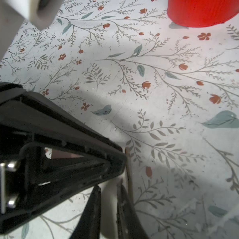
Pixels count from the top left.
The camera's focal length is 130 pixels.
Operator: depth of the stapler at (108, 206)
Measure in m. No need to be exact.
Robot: 0.12 m.
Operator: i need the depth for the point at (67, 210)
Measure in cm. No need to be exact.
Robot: 13 cm.
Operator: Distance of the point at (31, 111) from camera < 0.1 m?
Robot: Yes.
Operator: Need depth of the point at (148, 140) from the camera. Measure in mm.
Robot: 150 mm.
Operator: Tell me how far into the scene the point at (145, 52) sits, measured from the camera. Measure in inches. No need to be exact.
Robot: 8 in.
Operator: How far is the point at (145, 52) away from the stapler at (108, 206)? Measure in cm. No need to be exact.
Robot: 20 cm.
